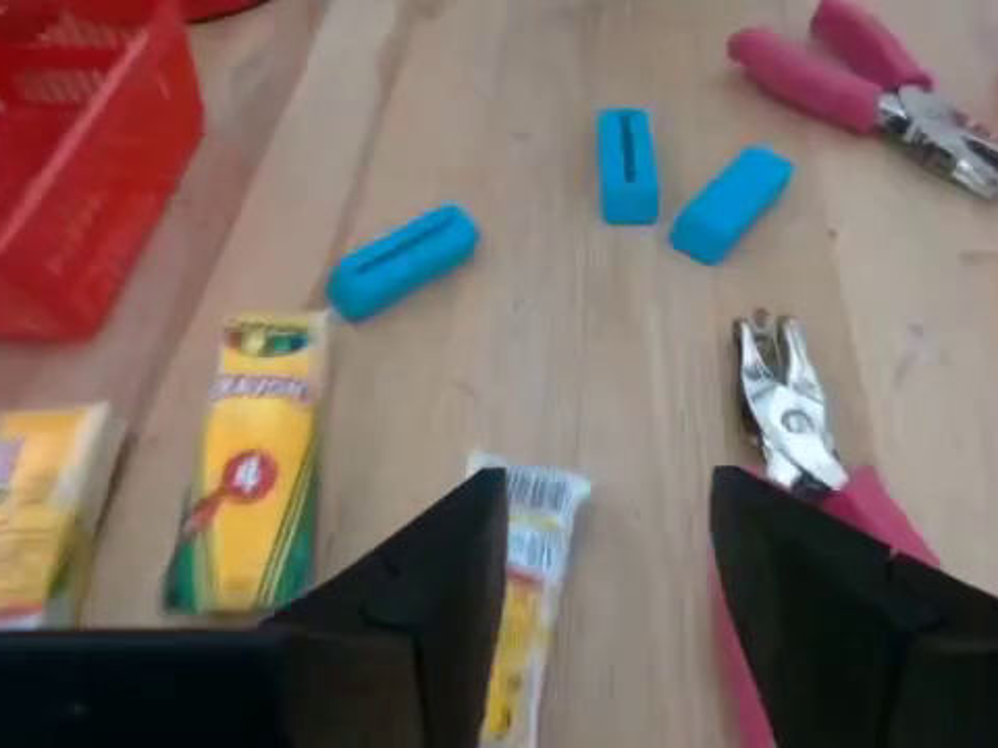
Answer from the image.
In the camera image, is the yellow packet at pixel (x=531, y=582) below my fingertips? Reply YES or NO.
YES
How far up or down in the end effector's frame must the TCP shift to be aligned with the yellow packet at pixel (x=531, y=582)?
down 5.2 centimeters
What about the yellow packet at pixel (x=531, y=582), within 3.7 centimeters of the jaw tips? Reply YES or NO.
NO
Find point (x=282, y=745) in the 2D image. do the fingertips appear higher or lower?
higher
